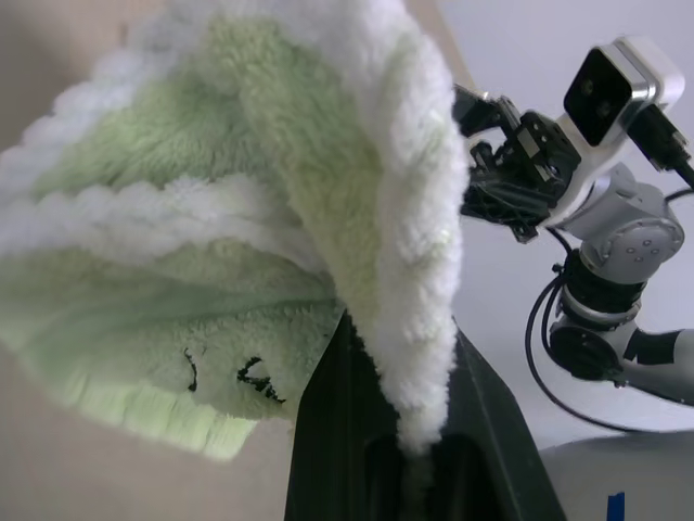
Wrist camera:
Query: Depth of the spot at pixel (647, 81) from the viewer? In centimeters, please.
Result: Looks like 20.7 centimeters.
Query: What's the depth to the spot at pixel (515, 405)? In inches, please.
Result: It's roughly 2.5 inches from the lens.
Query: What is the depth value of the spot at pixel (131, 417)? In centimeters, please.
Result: I'd estimate 12.6 centimeters.
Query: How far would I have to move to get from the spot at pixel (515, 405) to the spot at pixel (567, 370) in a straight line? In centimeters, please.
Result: It comes to 40.2 centimeters.
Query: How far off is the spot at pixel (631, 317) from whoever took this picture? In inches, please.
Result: 14.7 inches from the camera.
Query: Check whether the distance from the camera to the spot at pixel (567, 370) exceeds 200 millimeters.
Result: yes
